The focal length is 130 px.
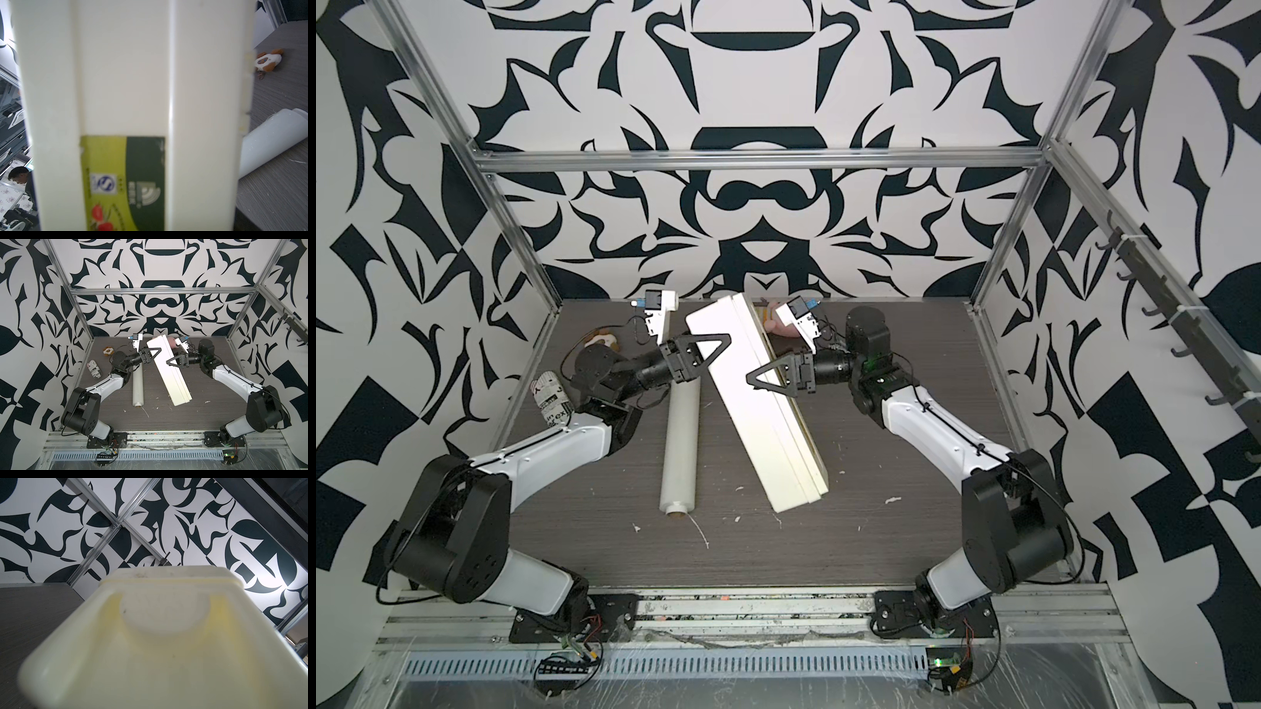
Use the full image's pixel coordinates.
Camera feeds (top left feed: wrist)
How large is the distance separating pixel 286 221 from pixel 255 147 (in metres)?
0.126

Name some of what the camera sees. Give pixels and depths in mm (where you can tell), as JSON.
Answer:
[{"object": "label", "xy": [122, 179]}, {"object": "small brown-and-white plush toy", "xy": [268, 59], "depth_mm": 440}, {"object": "roll", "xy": [272, 139], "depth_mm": 273}]

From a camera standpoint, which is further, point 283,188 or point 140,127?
point 283,188

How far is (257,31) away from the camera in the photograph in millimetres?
571

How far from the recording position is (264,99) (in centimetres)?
40.5

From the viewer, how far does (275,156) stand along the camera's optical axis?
11.66 inches

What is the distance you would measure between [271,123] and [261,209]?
0.560ft

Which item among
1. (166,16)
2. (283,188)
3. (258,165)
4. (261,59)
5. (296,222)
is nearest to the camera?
(166,16)

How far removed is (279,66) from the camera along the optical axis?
0.437 m

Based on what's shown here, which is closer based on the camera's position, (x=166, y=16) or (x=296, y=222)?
(x=166, y=16)

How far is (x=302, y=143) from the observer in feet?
0.923

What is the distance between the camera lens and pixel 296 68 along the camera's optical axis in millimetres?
387

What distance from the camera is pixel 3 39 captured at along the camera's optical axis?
519 millimetres

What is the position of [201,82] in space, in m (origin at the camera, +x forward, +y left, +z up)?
(0.050, -0.018, 0.012)

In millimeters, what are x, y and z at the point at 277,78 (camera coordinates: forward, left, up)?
(415, -391, 108)

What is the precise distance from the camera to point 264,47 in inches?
21.47

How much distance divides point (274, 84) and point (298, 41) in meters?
0.171

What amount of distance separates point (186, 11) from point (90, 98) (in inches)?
1.84
